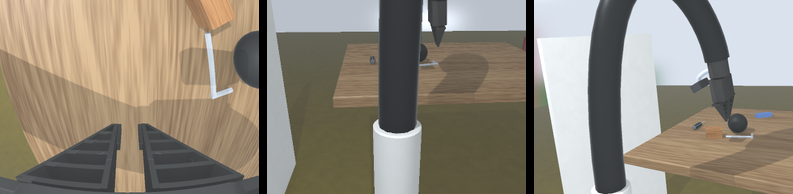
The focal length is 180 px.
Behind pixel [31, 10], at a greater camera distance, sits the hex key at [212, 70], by 0.043 meters.
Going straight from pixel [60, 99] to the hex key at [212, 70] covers 0.183 meters.
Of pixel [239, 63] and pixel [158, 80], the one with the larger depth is pixel [158, 80].
